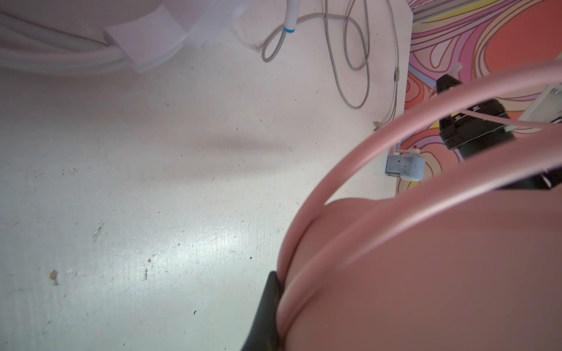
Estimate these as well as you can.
* **the surface at (61,85) z-depth:** 12.9 centimeters.
* **spatial distance the surface at (273,48) to the surface at (61,85):** 20.2 centimeters.
* **the surface at (52,263) camera range:** 13.6 centimeters.
* **the surface at (73,83) observed depth:** 13.3 centimeters.
* **the surface at (337,79) camera distance:** 35.1 centimeters.
* **camera-to-surface at (90,187) distance:** 14.5 centimeters.
* **the surface at (273,48) to the surface at (198,162) depth separation:** 4.9 centimeters.
